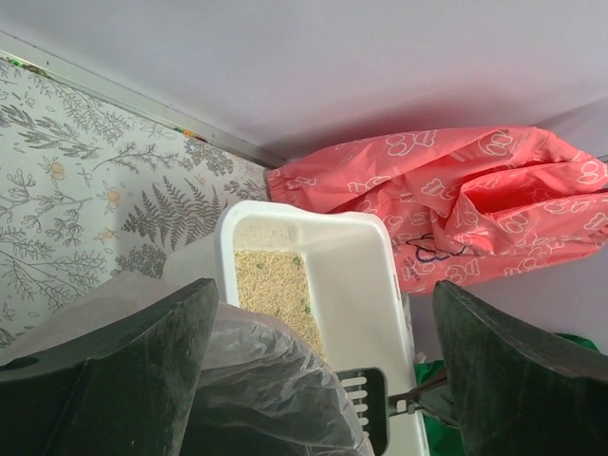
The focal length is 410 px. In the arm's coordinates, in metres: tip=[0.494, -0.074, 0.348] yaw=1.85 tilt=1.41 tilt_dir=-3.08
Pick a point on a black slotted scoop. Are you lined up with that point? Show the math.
Black slotted scoop: pixel (377, 406)
Where the gripper would land, going straight down: (3, 357)
Gap right in the image: about 0.334 m
Gap up in the image: about -0.030 m
Image right, in the arm's axes = (cos(yaw), sin(yaw)) = (cos(1.85), sin(1.85)) = (-0.276, 0.961)
Image up, in the arm's axes = (-sin(yaw), cos(yaw)) = (-0.961, -0.276)
Move = gap right * image right + gap up * image up = 0.334 * (-0.276, 0.961) + (-0.030) * (-0.961, -0.276) = (-0.063, 0.329) m
New position = tip + move = (0.494, -0.074) + (-0.063, 0.329) = (0.431, 0.255) m
Length of the move = sqrt((-0.063)^2 + 0.329^2) = 0.335 m
Lined up (within 0.02 m)? 0.335 >= 0.02, so no
